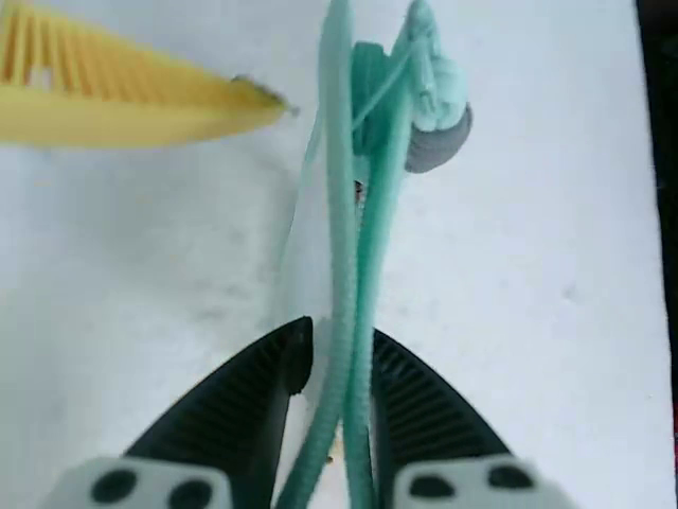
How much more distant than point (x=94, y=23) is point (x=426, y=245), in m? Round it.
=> roughly 0.07 metres
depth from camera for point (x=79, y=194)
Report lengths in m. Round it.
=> roughly 0.26 metres
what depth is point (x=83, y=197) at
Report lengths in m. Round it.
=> roughly 0.26 metres
